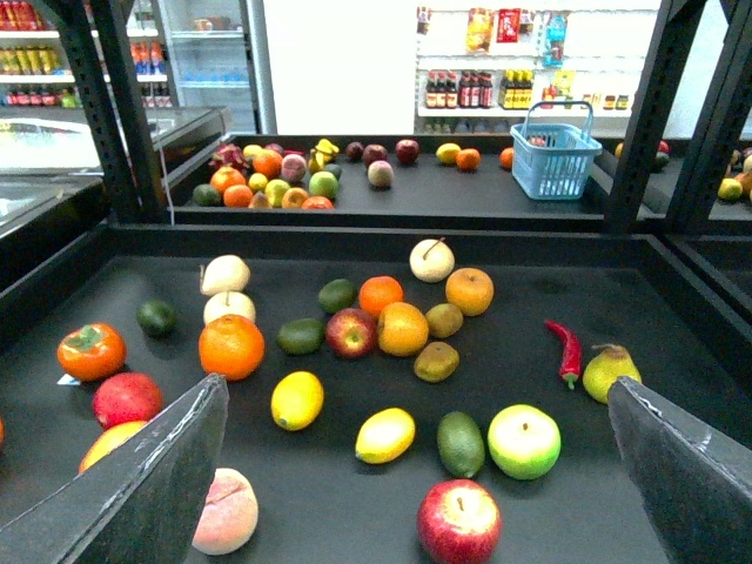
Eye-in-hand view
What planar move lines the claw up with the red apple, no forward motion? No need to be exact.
right: 7 cm, down: 35 cm

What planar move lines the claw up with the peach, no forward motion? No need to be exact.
left: 16 cm, down: 35 cm

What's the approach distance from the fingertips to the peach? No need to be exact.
21 cm

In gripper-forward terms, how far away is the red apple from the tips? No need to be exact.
20 cm

